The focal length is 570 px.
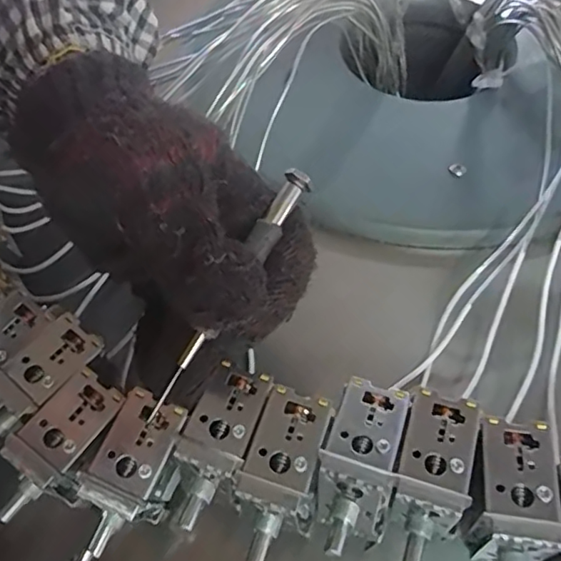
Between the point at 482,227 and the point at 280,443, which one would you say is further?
the point at 482,227

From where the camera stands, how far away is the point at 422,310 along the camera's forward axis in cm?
30.1

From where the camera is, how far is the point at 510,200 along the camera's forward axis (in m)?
0.30

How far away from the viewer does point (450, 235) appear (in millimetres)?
300

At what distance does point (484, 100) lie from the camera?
347 millimetres

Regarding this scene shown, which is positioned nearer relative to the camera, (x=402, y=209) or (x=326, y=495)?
(x=326, y=495)

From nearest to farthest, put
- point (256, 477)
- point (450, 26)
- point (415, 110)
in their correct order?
1. point (256, 477)
2. point (415, 110)
3. point (450, 26)

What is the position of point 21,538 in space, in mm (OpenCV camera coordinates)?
(-111, 110, 245)

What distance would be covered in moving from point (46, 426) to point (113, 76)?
0.13 meters

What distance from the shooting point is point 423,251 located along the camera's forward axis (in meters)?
0.30

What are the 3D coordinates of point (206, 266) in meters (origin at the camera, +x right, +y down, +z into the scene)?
(-0.023, -0.004, 0.177)

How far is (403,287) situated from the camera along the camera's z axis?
11.89 inches

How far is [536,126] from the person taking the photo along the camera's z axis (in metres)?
0.33

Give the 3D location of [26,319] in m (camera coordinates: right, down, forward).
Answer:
(-0.098, 0.015, 0.220)

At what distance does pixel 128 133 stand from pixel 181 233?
0.136ft

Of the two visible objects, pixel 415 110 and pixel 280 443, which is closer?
pixel 280 443

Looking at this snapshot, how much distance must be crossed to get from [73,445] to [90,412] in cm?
1.2

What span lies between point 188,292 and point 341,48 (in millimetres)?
249

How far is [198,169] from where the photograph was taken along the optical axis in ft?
0.63

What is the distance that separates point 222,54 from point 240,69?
27 millimetres

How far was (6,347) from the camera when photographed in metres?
0.21

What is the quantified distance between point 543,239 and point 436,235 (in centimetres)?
5.6

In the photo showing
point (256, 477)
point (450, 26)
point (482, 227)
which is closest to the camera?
point (256, 477)
